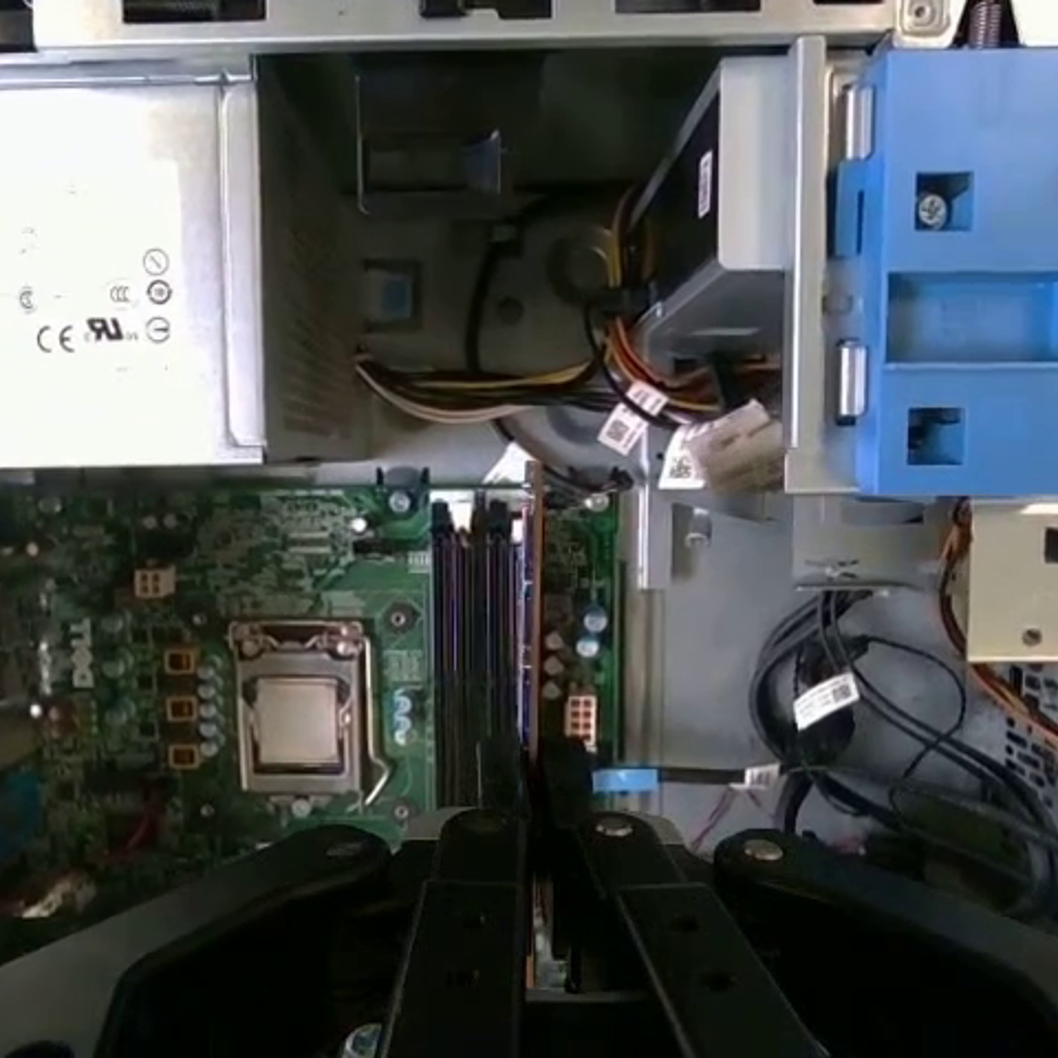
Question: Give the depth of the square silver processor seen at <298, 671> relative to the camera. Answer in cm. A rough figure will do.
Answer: 33 cm.

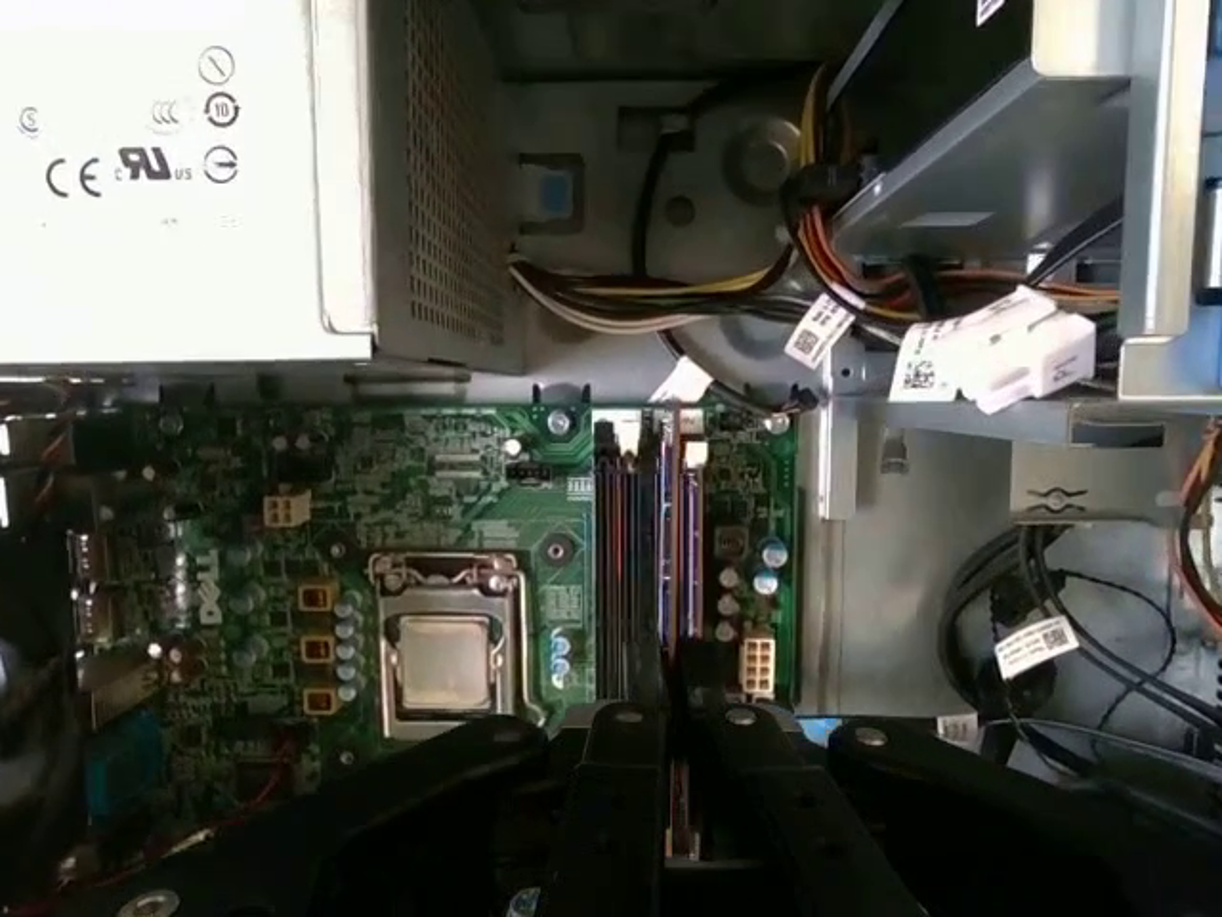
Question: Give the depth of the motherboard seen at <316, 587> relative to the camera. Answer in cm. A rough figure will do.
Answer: 25 cm.

